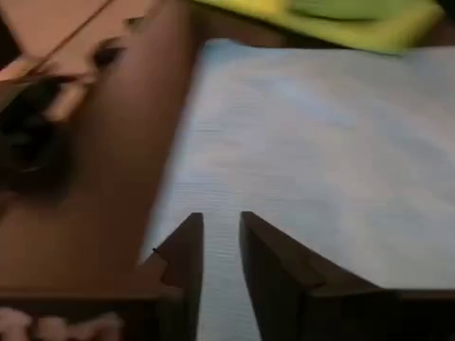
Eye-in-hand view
Query: Picture the camera frozen in place: which way must the lime green towel near (389,34) move to reach the horizontal centre of the image?
Result: left
Query: which way does the cloth near (336,138) move in the image to get to the lime green towel near (389,34), up or down?
Result: up
Query: For the gripper to line itself up with the cloth near (336,138), does it need to move left or right?
Result: right
